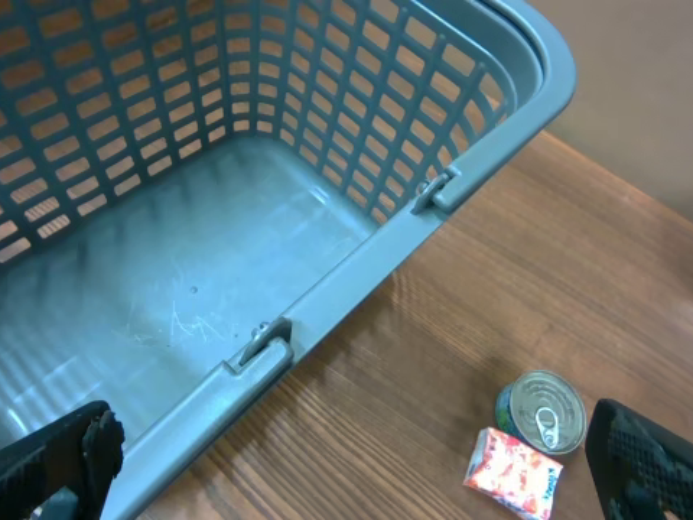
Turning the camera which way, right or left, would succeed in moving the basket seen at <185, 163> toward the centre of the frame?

left

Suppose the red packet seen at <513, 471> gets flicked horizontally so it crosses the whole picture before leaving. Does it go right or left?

left

